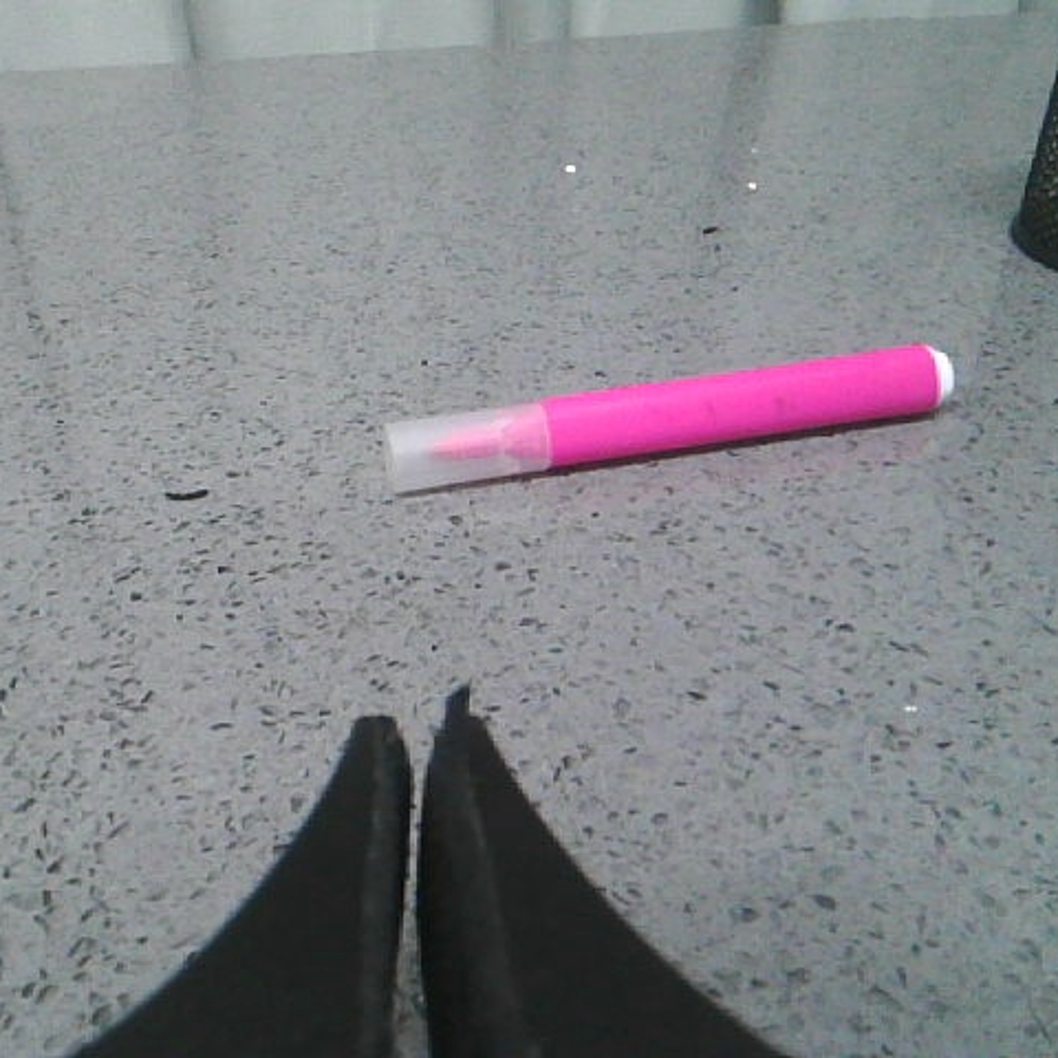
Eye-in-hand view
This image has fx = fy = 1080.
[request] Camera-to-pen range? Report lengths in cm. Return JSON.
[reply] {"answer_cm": 23.6}
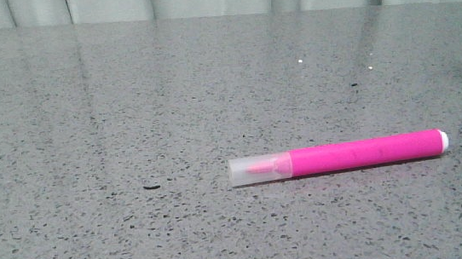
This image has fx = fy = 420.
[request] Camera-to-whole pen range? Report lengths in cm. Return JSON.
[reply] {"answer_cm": 23.6}
